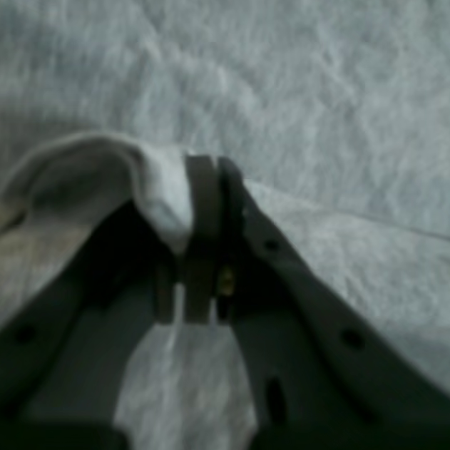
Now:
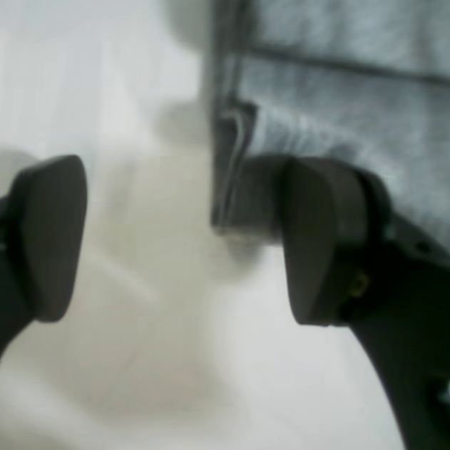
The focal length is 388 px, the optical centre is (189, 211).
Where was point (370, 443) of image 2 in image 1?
out of view
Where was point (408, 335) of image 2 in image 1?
on the gripper
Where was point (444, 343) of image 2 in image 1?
on the gripper
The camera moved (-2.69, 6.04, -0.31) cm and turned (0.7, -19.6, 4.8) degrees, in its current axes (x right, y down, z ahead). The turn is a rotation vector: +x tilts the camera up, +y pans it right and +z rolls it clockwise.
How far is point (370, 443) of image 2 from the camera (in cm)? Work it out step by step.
Same point in image 1: out of view, so can't triangulate
Estimated depth ≈ 11.5 cm
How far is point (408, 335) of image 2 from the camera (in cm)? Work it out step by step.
Same point in image 1: it moves with the camera, so can't triangulate
Estimated depth ≈ 7.2 cm
